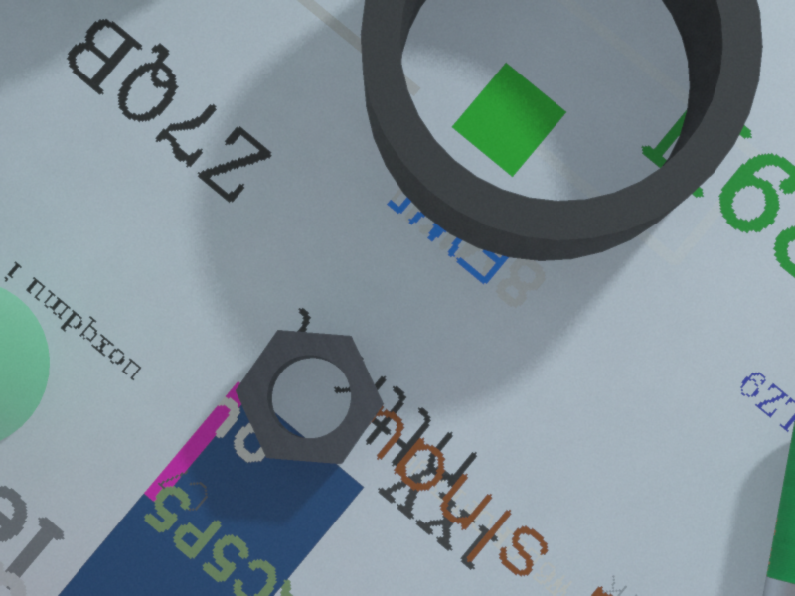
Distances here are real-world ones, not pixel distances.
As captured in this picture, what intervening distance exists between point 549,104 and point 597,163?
0.020m

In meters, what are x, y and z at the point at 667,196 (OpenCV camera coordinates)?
(0.063, -0.024, 0.409)

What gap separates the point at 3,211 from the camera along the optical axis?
1.500 feet

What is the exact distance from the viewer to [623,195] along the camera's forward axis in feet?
1.342

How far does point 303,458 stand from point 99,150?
9.8 cm

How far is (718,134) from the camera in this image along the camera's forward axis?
0.410 meters

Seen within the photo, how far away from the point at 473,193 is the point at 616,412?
8.0 centimetres

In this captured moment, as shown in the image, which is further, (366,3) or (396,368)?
(396,368)

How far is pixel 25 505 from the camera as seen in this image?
0.451 meters

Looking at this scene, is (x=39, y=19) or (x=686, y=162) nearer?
(x=686, y=162)

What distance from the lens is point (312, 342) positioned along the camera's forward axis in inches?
17.22

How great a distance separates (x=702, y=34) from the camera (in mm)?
436

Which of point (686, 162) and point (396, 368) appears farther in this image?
point (396, 368)

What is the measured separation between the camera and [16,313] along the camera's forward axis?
1.406ft

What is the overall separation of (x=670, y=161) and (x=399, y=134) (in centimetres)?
6.4

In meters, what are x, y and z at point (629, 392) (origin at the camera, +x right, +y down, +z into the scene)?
(0.060, 0.025, 0.453)

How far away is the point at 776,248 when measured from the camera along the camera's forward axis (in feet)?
1.497

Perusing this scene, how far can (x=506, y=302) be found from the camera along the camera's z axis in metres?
0.455

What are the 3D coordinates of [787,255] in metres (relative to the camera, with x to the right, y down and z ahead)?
(0.102, -0.011, 0.456)

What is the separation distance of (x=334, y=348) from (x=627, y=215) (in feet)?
0.268

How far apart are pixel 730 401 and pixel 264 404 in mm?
121
